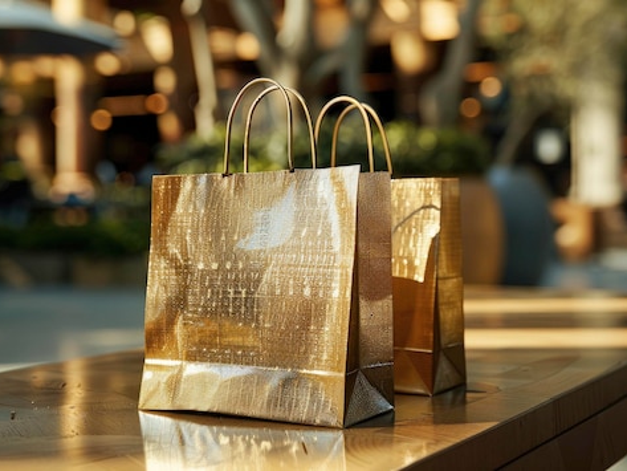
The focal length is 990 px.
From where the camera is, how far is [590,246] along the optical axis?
426 inches

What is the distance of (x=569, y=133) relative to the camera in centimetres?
1827

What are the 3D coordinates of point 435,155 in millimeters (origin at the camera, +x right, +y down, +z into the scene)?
(676, -441, 5476)

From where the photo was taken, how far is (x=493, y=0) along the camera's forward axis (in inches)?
506

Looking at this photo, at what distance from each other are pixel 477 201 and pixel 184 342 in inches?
156

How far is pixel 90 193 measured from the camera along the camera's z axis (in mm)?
12586

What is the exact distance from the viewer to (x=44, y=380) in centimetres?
136

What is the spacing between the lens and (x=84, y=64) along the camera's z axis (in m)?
14.7

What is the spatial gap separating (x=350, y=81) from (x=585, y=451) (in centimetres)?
532

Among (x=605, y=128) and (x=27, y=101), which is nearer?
(x=605, y=128)

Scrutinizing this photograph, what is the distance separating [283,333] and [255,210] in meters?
0.14

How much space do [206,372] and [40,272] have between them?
8167mm

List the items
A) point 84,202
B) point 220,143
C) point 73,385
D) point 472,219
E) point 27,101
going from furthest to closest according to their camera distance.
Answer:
point 27,101
point 84,202
point 220,143
point 472,219
point 73,385

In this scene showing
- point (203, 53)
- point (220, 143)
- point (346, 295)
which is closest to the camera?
point (346, 295)

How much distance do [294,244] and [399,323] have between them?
223 mm

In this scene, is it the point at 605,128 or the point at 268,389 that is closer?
the point at 268,389

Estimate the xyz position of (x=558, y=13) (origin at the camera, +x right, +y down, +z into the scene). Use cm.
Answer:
(284, -257, 1141)

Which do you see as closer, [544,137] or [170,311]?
[170,311]

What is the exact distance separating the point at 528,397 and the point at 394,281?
0.70 ft

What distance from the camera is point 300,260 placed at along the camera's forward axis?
1.04 metres

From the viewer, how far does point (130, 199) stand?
1008 centimetres

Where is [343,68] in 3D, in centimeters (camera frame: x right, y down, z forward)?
(20, -109, 646)

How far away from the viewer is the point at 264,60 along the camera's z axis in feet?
20.6
